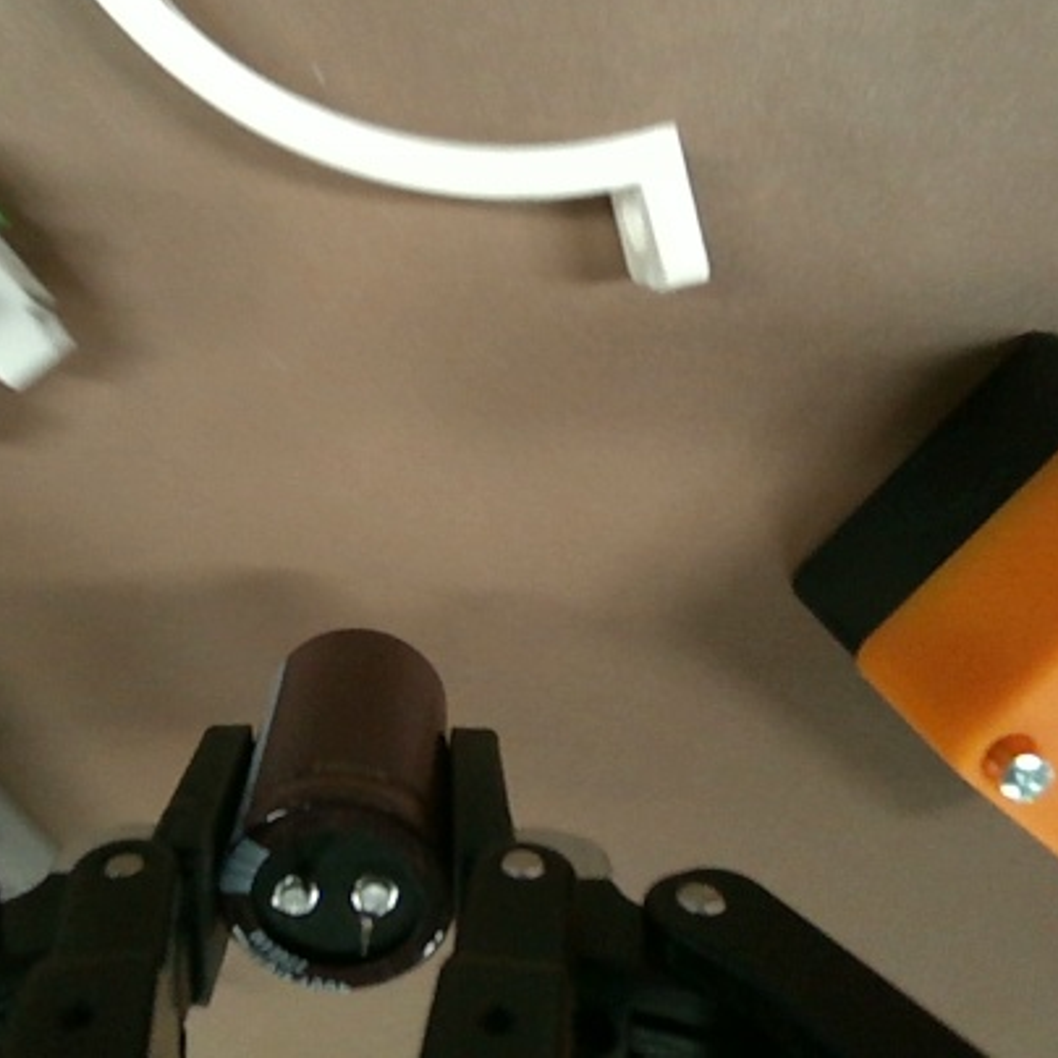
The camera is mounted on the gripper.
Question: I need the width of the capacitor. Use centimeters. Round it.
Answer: 3 centimeters

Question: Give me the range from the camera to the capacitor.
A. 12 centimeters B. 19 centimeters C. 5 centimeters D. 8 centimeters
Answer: A. 12 centimeters

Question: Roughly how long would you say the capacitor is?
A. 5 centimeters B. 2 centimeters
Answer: A. 5 centimeters

